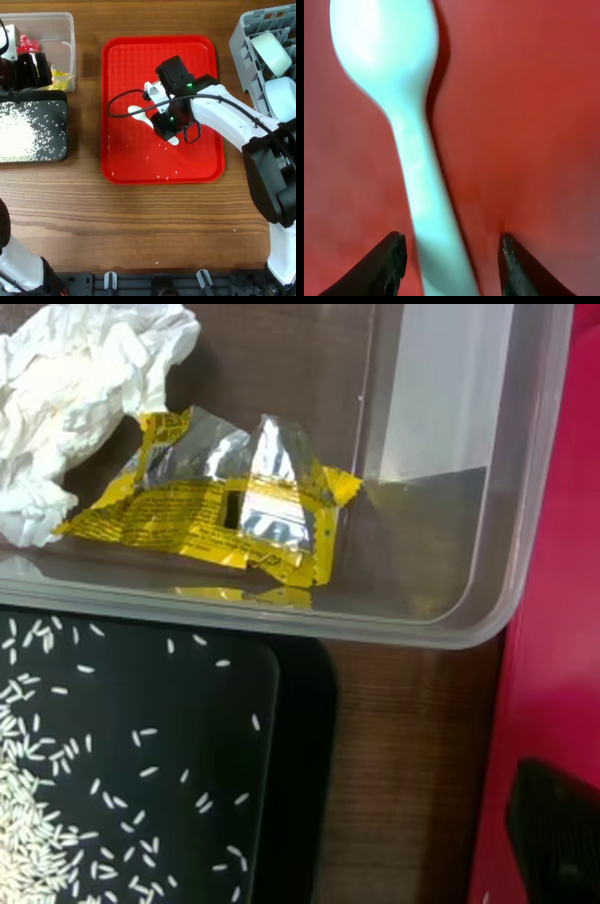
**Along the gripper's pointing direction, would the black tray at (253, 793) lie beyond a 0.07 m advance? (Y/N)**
Y.

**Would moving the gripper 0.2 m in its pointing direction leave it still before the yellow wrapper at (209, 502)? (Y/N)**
N.

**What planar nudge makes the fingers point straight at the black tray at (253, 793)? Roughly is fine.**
Right by 0.01 m and down by 0.11 m.

